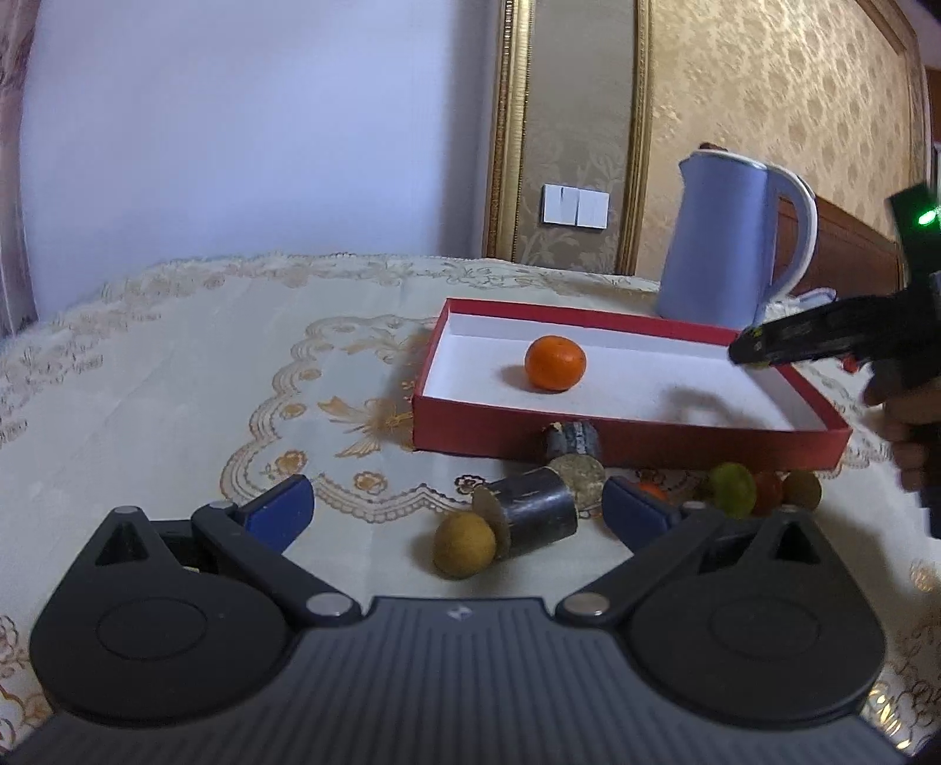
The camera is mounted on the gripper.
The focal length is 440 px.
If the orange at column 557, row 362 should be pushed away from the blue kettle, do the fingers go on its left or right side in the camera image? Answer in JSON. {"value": "right"}
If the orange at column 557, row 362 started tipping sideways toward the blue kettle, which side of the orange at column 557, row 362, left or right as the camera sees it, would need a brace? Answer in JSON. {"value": "right"}
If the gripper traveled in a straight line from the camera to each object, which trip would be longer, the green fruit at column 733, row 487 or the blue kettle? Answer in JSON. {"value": "the blue kettle"}
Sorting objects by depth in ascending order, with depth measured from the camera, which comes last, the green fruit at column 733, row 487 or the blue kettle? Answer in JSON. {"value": "the blue kettle"}
